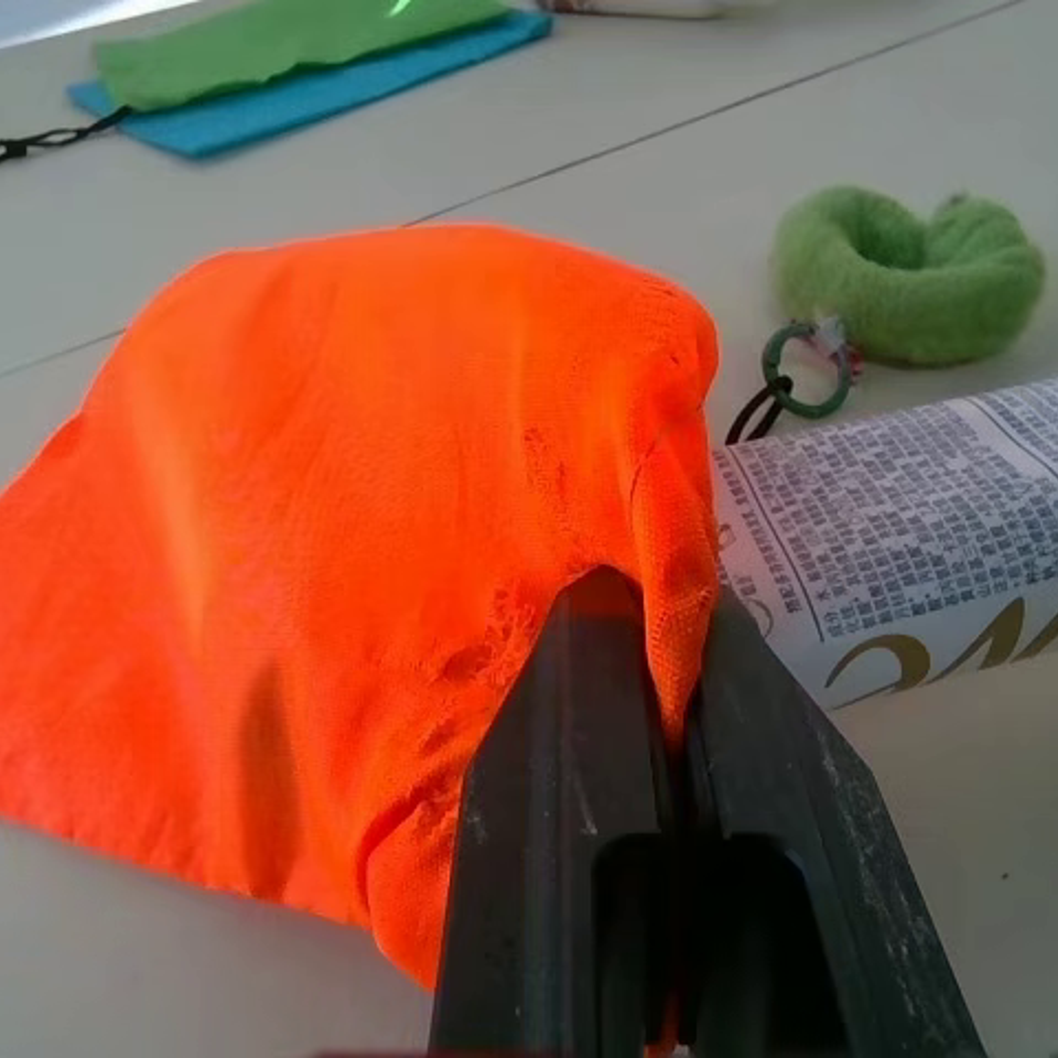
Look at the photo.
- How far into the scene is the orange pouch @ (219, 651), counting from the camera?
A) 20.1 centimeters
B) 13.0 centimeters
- B
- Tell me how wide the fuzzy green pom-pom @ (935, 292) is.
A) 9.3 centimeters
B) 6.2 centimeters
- B
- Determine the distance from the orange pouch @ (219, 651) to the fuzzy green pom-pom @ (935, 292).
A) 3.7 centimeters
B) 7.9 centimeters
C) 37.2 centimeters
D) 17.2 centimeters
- D
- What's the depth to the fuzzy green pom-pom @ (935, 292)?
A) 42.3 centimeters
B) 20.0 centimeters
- B
